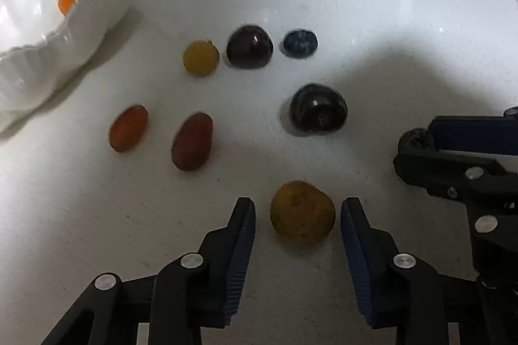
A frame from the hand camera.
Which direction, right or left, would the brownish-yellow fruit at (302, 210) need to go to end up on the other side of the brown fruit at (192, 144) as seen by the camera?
left

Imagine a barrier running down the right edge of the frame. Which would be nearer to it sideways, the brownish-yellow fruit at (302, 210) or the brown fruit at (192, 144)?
the brownish-yellow fruit

